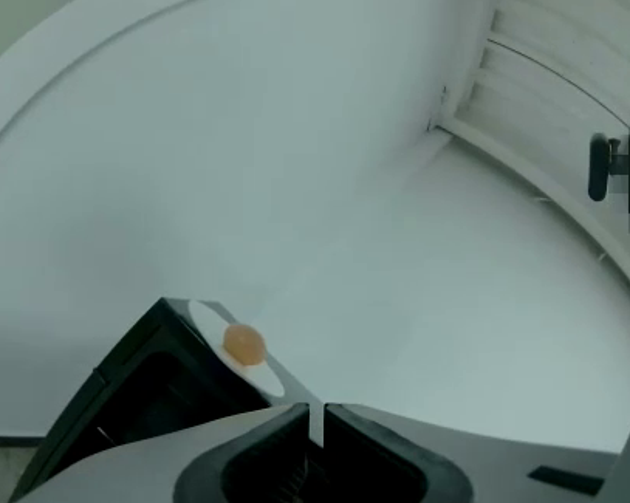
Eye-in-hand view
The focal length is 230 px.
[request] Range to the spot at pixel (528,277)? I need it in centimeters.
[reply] about 97.5 centimeters
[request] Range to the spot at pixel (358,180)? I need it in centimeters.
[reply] about 121.1 centimeters
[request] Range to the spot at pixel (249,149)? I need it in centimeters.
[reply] about 64.9 centimeters
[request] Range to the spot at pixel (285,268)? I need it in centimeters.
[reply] about 109.0 centimeters
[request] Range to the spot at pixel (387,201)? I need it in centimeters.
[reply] about 125.3 centimeters
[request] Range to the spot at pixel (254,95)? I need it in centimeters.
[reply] about 56.1 centimeters
